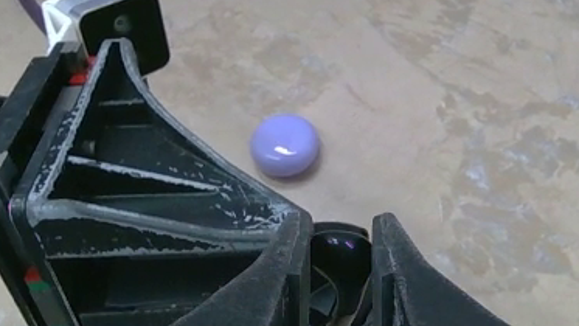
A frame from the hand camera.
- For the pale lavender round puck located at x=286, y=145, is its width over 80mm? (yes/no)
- no
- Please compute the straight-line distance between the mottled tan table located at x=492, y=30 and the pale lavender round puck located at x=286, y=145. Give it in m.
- Best guess: 0.210m.
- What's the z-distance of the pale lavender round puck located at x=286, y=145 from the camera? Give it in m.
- The depth is 0.435m.
